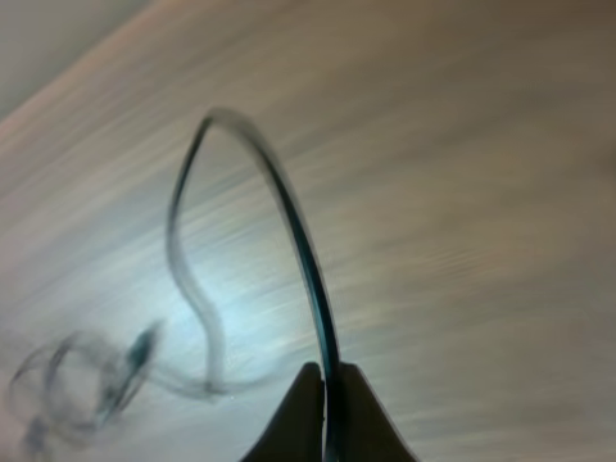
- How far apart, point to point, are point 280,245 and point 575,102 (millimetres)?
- 242 mm.
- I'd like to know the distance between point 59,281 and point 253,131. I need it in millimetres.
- 281 mm.
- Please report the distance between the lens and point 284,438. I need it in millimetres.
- 61 mm.
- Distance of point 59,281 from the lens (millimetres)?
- 470 mm.
